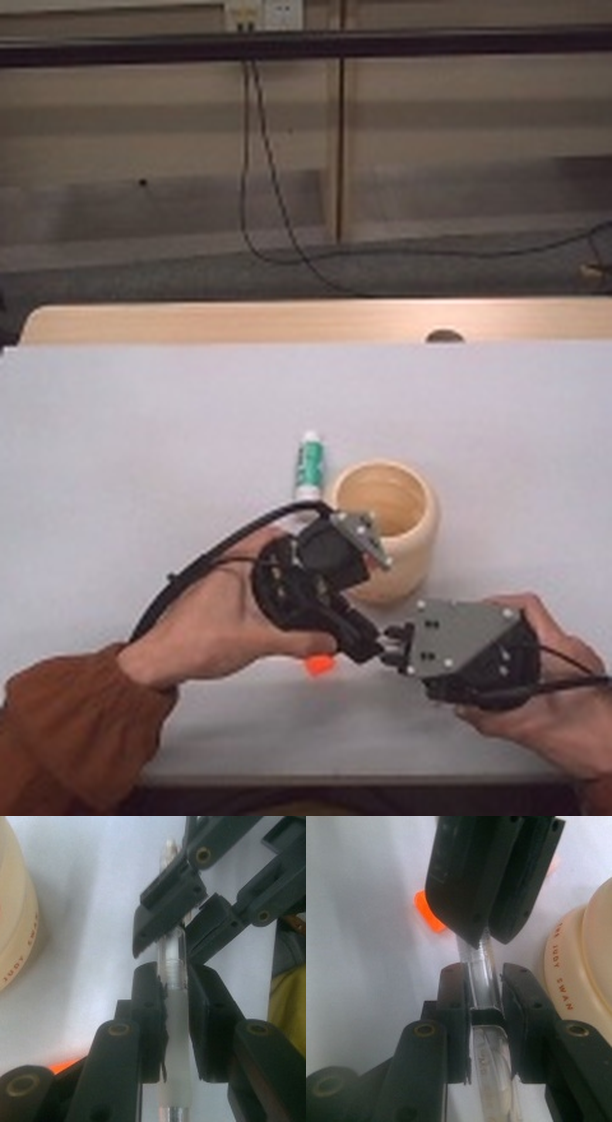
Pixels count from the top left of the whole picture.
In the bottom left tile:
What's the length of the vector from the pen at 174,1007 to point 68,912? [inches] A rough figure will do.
4 in.
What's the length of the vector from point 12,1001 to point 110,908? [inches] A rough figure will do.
3 in.
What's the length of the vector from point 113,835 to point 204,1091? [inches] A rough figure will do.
7 in.
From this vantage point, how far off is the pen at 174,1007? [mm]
89 mm.
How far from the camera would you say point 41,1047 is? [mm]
144 mm.
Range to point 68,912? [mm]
162 mm.
